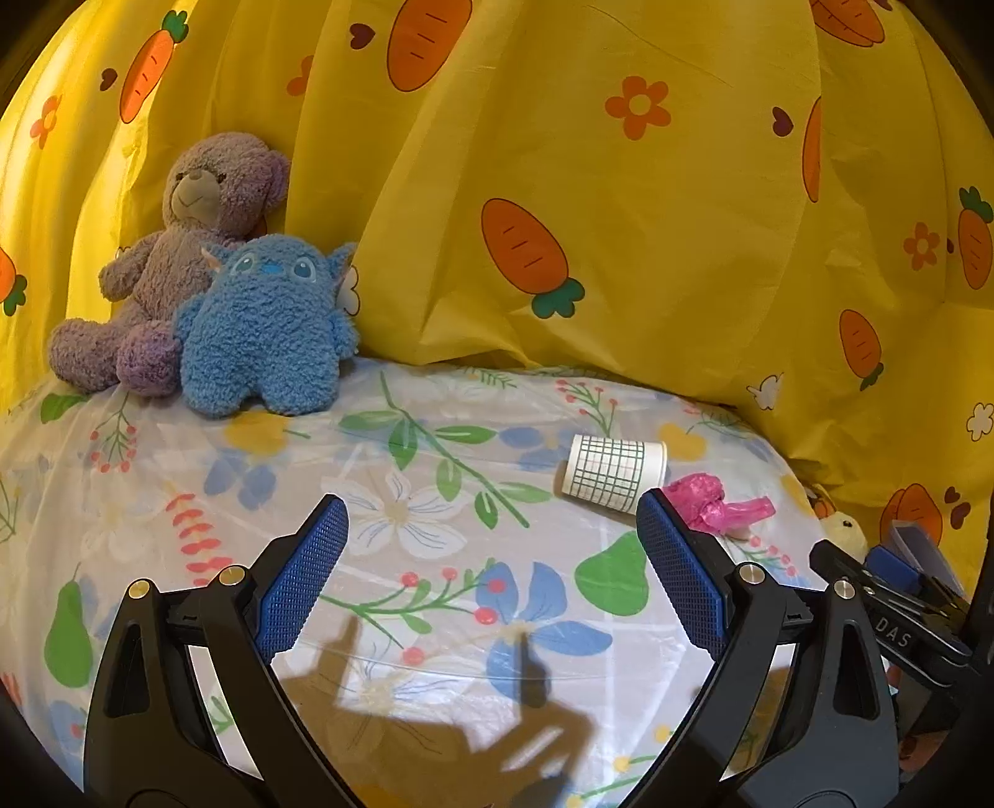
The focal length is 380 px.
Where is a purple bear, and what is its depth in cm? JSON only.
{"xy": [187, 249], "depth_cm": 32.0}
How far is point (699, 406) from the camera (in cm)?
45.0
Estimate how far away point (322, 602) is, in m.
0.187
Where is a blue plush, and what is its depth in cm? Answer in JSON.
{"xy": [268, 330], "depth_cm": 29.7}
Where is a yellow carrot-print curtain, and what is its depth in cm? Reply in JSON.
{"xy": [560, 187], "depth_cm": 37.3}
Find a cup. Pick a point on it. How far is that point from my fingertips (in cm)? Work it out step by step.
Where the fingertips would meet: at (491, 495), depth: about 13.1 cm
Cup: at (612, 473), depth: about 27.8 cm
Ahead = object depth - fingertip depth = 27.8 - 13.1 = 14.7 cm
Right of the fingertips: about 9.3 cm
Down from the fingertips: about 2.5 cm
Straight-line distance = sqrt(ahead^2 + right^2 + down^2) = sqrt(14.7^2 + 9.3^2 + 2.5^2) = 17.6 cm
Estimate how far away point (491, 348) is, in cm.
44.4
